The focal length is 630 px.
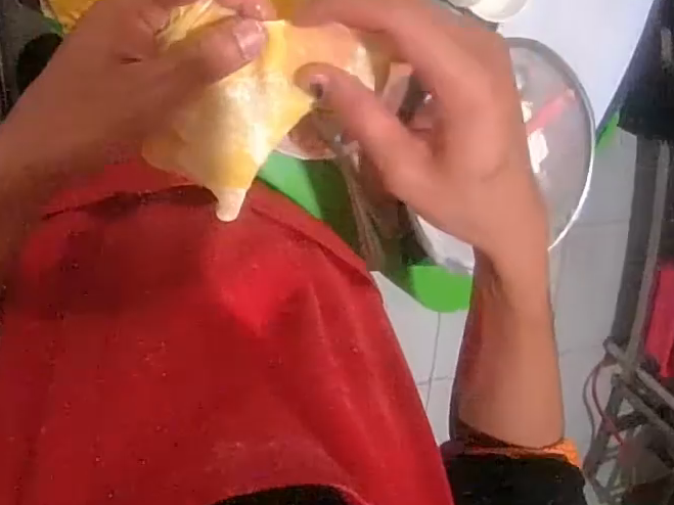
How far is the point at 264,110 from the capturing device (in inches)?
10.81

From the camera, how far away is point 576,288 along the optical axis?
6.770ft

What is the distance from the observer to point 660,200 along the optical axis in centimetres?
172.3

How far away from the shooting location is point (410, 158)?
265 millimetres
